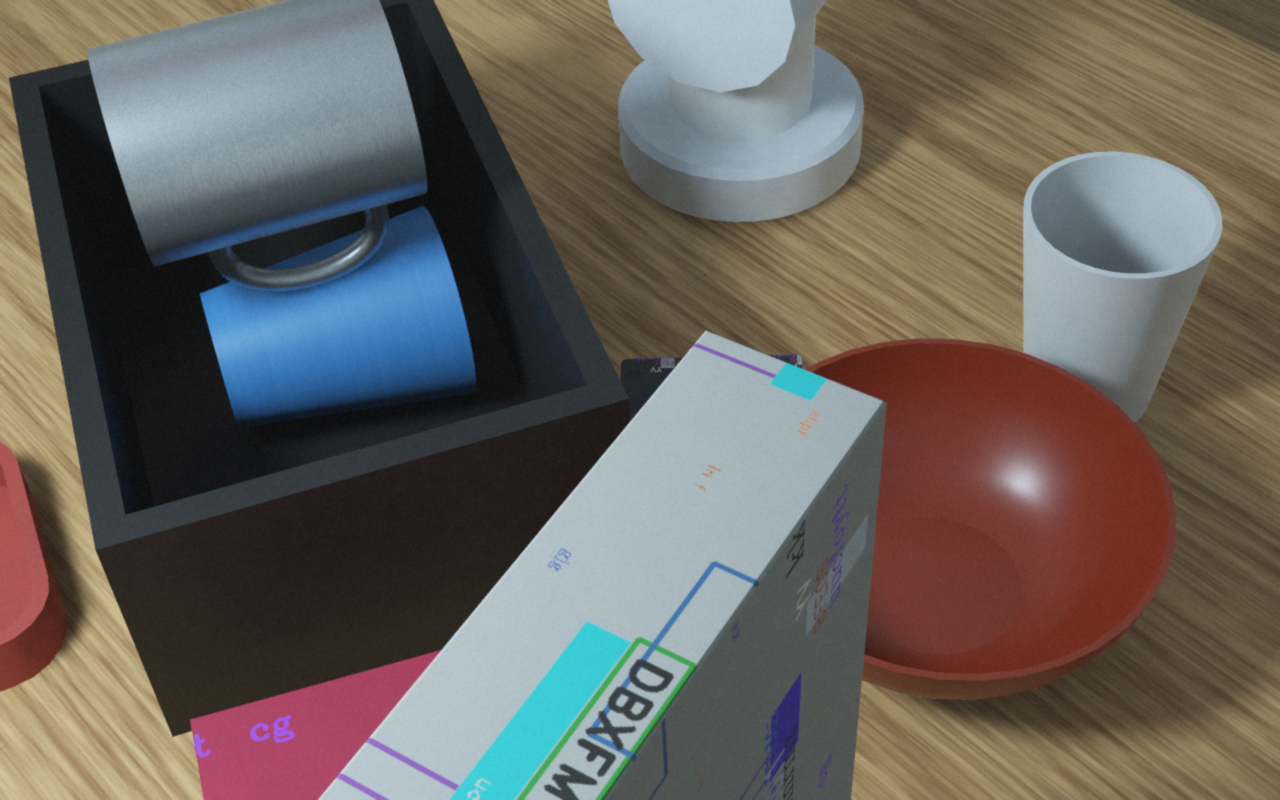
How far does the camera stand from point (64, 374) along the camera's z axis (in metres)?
0.693

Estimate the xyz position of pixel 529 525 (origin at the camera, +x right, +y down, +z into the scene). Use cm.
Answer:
(-4.3, 4.9, 70.4)

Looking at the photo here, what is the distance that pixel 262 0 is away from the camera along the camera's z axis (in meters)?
1.077

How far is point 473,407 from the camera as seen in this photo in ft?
2.736

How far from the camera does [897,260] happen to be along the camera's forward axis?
89.7 cm

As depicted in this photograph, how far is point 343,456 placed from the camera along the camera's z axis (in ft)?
2.158

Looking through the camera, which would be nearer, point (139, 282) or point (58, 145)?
point (58, 145)

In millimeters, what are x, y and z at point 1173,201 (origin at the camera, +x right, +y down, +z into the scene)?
(232, -86, 777)

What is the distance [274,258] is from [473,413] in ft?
0.513

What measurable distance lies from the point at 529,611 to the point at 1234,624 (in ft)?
1.428

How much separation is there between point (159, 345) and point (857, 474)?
1.707 ft

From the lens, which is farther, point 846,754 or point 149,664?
point 149,664

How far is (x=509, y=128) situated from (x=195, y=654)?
39.7cm

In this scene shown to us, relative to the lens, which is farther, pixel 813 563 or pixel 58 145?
pixel 58 145

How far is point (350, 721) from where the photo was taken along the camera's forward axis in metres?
0.630

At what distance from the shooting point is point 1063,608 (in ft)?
2.404

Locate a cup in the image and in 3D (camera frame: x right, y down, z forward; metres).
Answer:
[1119, 235], at (0.215, -0.074, 0.803)

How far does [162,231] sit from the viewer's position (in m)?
0.692
